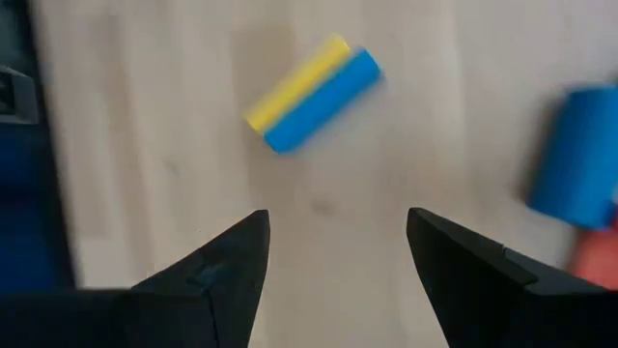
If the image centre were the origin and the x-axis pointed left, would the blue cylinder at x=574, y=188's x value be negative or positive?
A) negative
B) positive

A

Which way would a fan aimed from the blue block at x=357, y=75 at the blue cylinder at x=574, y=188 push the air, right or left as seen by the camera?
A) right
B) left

A

